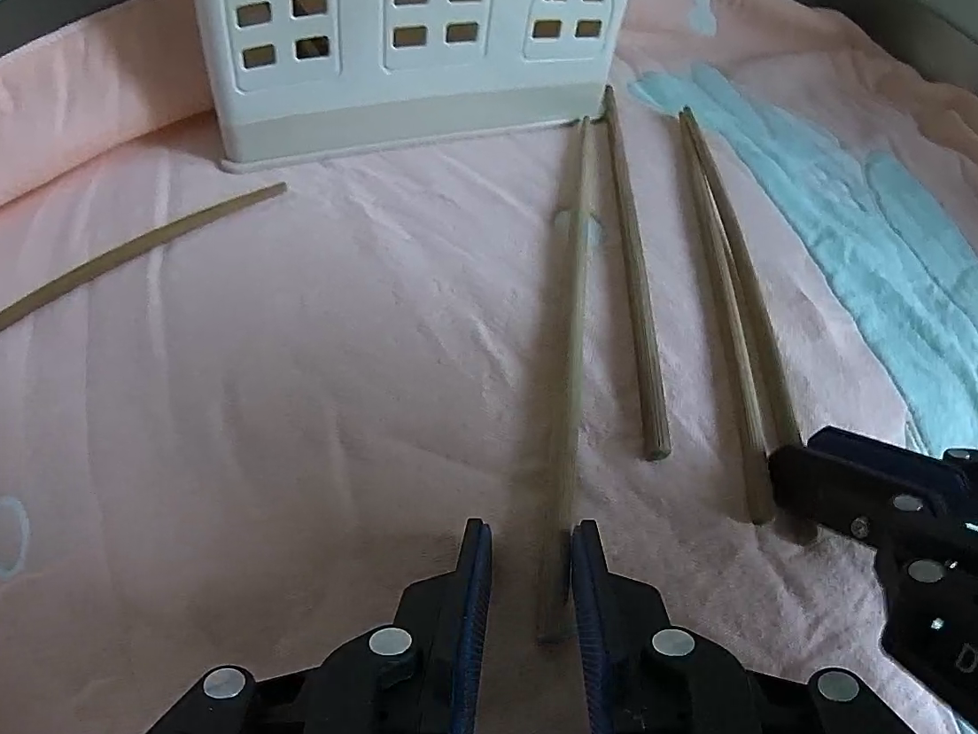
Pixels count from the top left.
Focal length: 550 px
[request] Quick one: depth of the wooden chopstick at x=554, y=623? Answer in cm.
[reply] 11.9 cm
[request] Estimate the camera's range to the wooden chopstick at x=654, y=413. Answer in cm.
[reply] 15.3 cm
